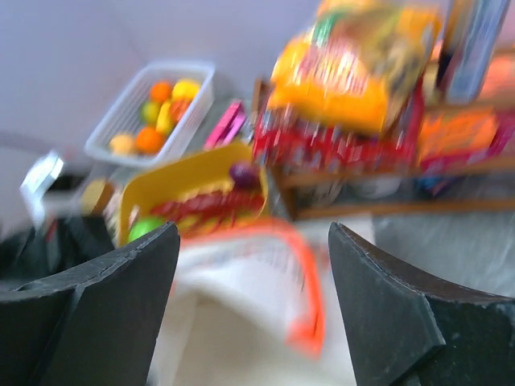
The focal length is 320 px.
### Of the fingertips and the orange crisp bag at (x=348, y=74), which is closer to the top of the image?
The orange crisp bag at (x=348, y=74).

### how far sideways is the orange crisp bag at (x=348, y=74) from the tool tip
8.5 centimetres right.

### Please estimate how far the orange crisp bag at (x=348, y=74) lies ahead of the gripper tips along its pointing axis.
20.1 centimetres.

